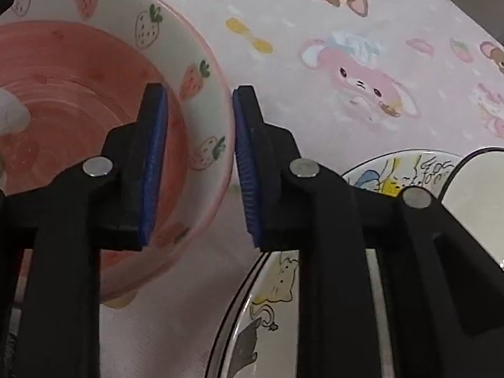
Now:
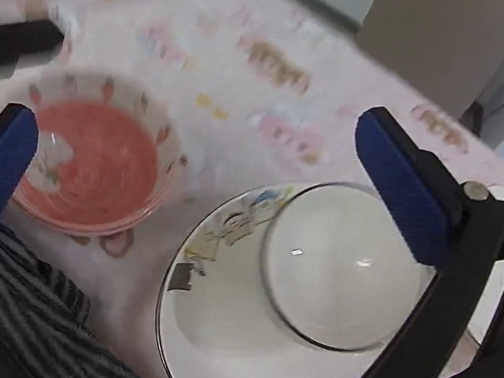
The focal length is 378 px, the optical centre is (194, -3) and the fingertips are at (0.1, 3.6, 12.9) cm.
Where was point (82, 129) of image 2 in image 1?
[43, 74]
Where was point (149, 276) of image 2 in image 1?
[178, 333]
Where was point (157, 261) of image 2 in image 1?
[189, 306]
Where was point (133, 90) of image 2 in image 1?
out of view
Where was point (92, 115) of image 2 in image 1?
[62, 45]
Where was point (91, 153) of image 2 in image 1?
[61, 118]
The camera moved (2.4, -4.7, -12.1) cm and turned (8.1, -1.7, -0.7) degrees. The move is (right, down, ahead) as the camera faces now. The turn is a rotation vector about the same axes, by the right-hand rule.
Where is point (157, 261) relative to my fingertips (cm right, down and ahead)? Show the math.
Same point in image 1: (189, 306)
Lens distortion: large, but it mostly cancels out here
With the camera's turn undone = (189, 306) rotated by (-8.1, 1.7, 0.7) degrees = (196, 407)
Disparity in y = 407 - 261 = 146 px
Pixels from centre = 407 - (-3) = 410 px
Depth = (focal length * move down - pixels from centre * move ahead) / disparity = (378 * (-4.7) - 410 * (-12.1)) / 146 = (-1776.6 - (-4961)) / 146 = 3184.4 / 146 = 21.8 cm
Right of the camera ~ -2.6 cm
Down from the camera ~ 18.6 cm
From the fingertips = (right, down, depth) - fingertips = (-2.6, 18.6, 21.8) - (0.1, 3.6, 12.9) = (-2.7, 15.0, 8.9) cm
Between the fingers? no
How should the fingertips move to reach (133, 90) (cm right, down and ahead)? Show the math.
Same point in image 1: out of view, so can't triangulate
Estimated depth ~ 27.2 cm
Right of the camera ~ -4.5 cm
Down from the camera ~ 6.8 cm
From the fingertips = (right, down, depth) - fingertips = (-4.5, 6.8, 27.2) - (0.1, 3.6, 12.9) = (-4.6, 3.2, 14.3) cm
Between the fingers? no
